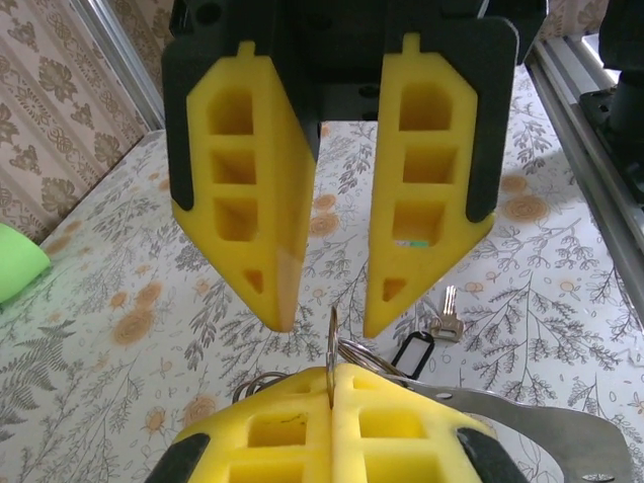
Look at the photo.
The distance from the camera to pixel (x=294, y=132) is 10.7 cm.
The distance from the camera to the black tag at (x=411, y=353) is 29.2 cm.
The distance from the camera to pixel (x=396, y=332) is 30.9 cm.
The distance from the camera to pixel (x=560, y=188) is 37.2 cm.
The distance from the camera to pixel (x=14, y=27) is 59.4 cm.
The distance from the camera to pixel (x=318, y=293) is 36.3 cm.
